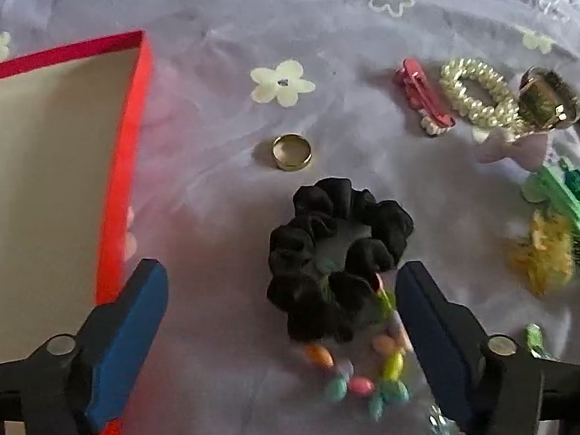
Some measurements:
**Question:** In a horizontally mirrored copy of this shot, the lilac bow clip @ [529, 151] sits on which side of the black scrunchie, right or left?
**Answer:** left

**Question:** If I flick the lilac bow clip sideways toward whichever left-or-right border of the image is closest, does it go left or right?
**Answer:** right

